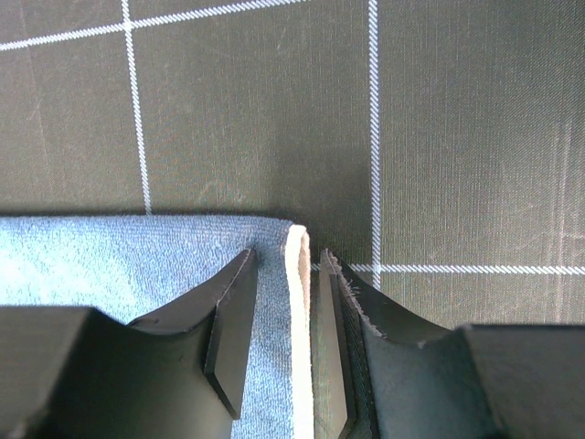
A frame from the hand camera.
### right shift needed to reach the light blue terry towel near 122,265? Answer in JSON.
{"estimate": false}

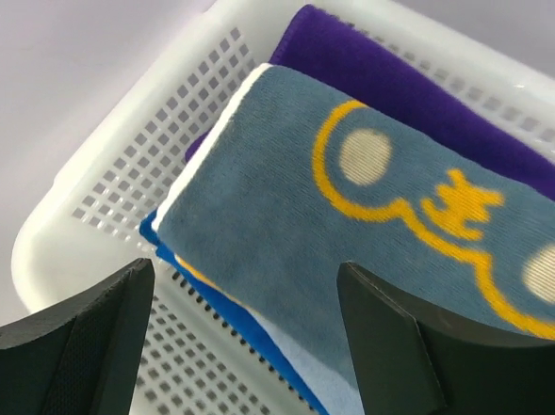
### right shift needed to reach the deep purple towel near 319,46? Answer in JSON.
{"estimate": true}

